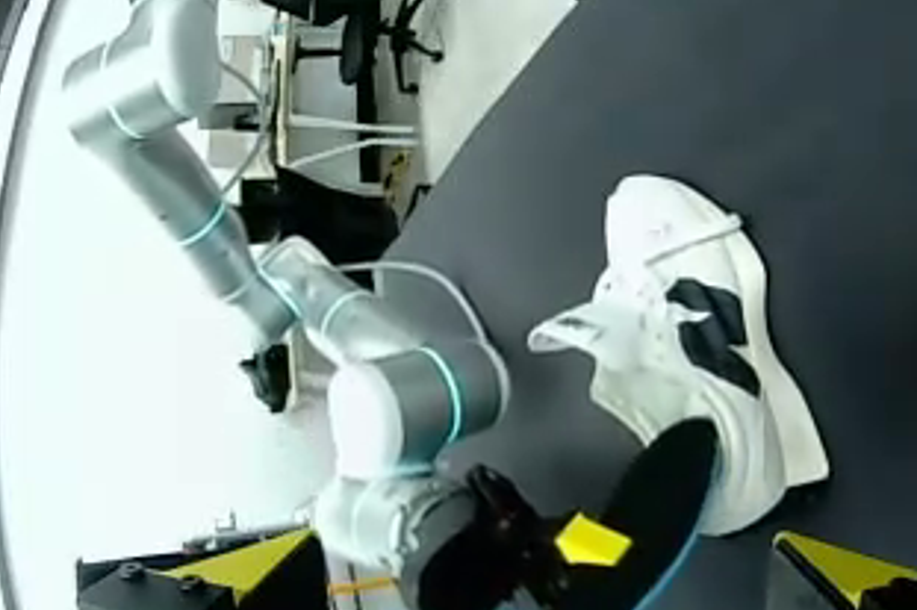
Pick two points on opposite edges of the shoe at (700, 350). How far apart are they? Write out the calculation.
Actual size: about 13.8 cm
Edge pixels: (624, 422), (764, 291)
Size in pixels = sqrt((764 - 624)^2 + (422 - 291)^2) = 192 px
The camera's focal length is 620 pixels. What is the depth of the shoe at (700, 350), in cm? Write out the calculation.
Distance from the camera = focal length * actual size / size in pixels = 620 * 13.8 / 192 = 44.6 cm
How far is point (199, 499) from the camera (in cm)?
282.5
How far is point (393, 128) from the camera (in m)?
3.36
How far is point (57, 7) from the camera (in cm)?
298.0
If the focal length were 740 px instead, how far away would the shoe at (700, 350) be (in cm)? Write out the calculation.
Distance from the camera = focal length * actual size / size in pixels = 740 * 13.8 / 192 = 53.2 cm
